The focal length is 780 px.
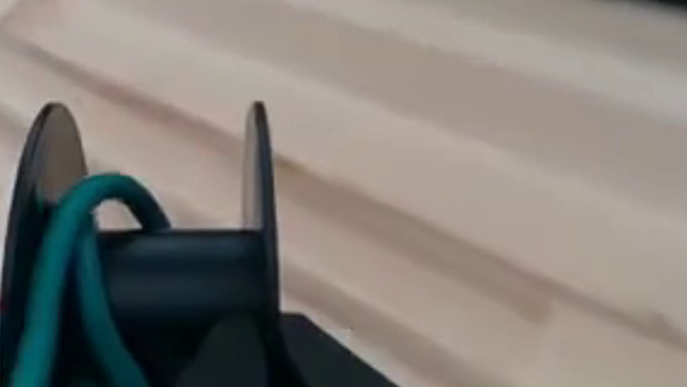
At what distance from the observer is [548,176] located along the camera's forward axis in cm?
33.2

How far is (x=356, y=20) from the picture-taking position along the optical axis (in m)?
0.411

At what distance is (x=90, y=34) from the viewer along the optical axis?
1.511 ft

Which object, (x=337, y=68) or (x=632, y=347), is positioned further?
(x=337, y=68)

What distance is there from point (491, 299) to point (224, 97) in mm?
176

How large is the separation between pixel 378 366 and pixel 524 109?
0.429 feet

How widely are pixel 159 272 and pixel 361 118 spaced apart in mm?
263

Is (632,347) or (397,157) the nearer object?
(632,347)

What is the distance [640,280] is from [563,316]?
2.9 centimetres

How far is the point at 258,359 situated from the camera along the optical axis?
0.088m

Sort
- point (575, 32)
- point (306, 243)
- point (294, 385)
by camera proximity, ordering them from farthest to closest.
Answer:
point (575, 32) > point (306, 243) > point (294, 385)

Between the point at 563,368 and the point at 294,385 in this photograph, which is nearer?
the point at 294,385

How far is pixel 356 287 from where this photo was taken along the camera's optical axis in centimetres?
32.1

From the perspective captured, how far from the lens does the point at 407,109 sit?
1.212ft

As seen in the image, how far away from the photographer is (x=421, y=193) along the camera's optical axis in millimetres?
341

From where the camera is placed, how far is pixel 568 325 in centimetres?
29.4

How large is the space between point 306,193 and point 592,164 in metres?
0.116

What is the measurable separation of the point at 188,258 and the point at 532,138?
0.250 meters

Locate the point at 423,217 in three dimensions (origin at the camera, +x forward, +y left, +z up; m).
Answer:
(0.334, -0.031, -0.010)

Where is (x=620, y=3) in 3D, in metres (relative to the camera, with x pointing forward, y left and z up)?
(0.377, -0.120, 0.084)

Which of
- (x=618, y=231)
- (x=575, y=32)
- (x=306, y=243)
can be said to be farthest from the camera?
(x=575, y=32)

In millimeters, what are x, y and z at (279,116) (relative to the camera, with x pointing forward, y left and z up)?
(386, 32, 38)

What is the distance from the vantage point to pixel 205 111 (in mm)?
399
